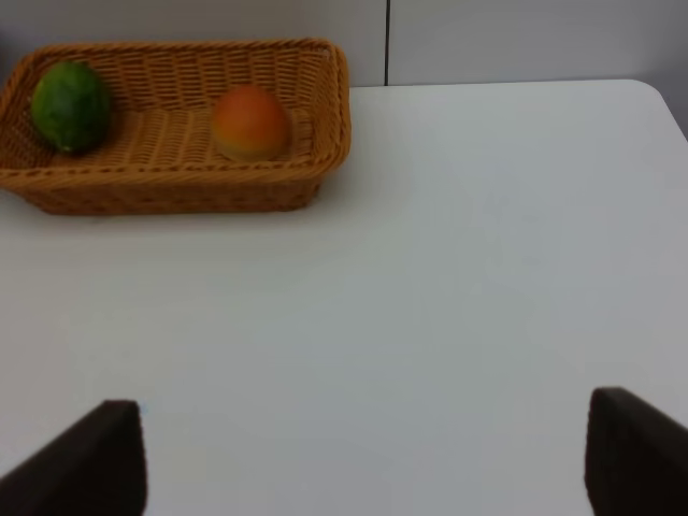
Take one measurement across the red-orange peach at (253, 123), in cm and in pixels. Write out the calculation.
Actual span ~ 6.6 cm
Opposite edges: (212, 123), (289, 123)
Apparent span = 289 - 212 = 77 px
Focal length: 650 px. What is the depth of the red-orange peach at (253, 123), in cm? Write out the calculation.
Depth = focal length * actual span / apparent span = 650 * 6.6 / 77 = 55.7 cm
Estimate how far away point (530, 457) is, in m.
0.385
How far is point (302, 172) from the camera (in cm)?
48.3
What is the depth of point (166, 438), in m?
0.402
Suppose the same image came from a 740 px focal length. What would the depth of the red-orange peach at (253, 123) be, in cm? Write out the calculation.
Depth = focal length * actual span / apparent span = 740 * 6.6 / 77 = 63.4 cm
